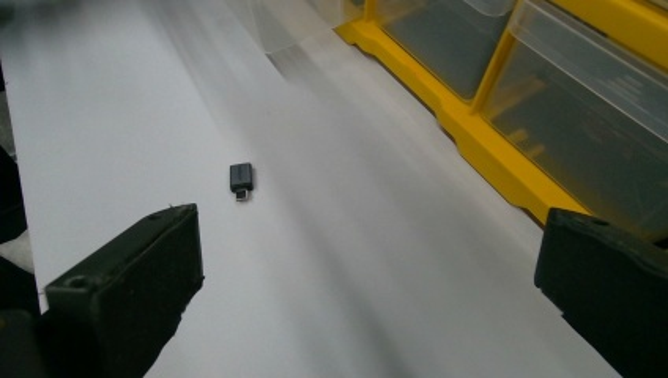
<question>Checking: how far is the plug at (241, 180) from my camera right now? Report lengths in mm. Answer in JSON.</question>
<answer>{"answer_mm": 224}</answer>
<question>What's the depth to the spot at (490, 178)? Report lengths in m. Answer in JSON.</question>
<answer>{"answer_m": 0.22}</answer>
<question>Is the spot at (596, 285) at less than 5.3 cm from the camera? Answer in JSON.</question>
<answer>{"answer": false}</answer>
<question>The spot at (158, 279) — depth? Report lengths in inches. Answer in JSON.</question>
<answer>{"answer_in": 3}</answer>
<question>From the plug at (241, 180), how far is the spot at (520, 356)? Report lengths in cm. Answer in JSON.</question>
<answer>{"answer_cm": 19}</answer>
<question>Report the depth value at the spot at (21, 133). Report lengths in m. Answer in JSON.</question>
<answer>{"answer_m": 0.26}</answer>
